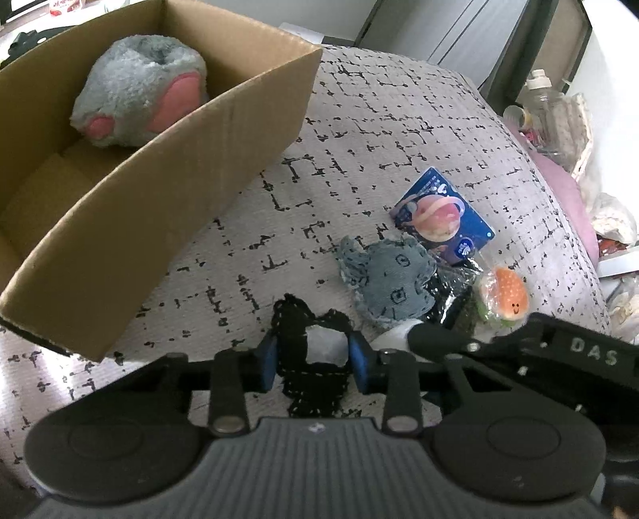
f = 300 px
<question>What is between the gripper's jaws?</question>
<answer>A black soft toy with a whitish patch</answer>
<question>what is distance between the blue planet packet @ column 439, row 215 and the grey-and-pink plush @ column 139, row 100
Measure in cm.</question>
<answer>Around 21.1 centimeters.</answer>
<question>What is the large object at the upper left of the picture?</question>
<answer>It is an open cardboard box.</answer>
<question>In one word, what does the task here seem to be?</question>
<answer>Tidying</answer>
